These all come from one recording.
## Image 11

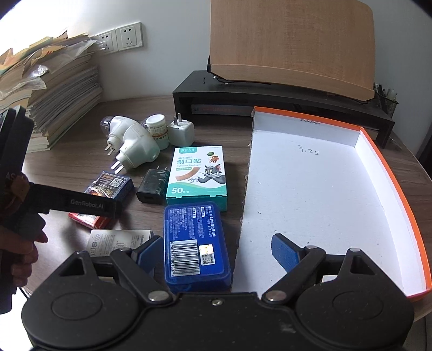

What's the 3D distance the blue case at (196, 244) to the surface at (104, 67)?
roughly 25.3 inches
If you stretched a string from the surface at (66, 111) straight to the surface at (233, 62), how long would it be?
roughly 17.7 inches
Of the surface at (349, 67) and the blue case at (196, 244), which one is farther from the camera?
the surface at (349, 67)
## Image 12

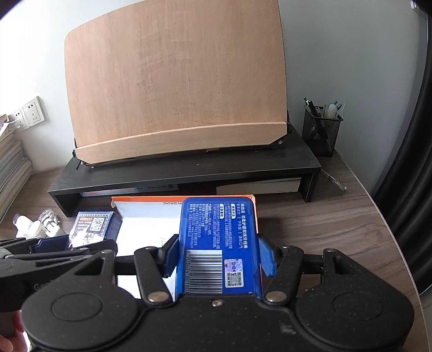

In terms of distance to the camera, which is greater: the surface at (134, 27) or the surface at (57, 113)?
the surface at (57, 113)
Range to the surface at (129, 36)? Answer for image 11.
roughly 16.4 inches
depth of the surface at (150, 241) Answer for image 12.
roughly 11.4 inches
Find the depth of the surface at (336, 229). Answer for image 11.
roughly 8.4 inches
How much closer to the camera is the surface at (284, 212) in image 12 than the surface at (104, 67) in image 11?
6.9 inches
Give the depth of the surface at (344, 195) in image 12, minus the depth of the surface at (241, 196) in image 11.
2.6 inches
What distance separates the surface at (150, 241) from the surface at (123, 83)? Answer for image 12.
roughly 10.1 inches
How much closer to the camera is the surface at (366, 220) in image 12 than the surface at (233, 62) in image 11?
3.1 inches
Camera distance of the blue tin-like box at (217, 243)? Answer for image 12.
roughly 4.9 inches
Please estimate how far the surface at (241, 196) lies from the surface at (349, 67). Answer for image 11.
roughly 15.2 inches
